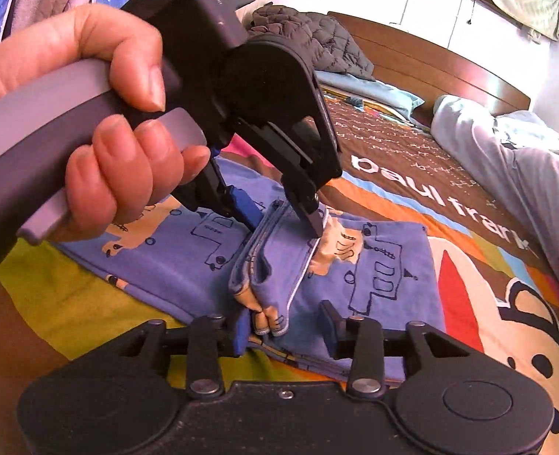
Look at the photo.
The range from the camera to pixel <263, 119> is 0.137 m.
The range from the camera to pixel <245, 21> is 1.347 m.
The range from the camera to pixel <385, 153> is 0.553 m.
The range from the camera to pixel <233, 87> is 0.121 m.
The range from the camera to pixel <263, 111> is 0.132 m.
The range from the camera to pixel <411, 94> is 1.353 m.
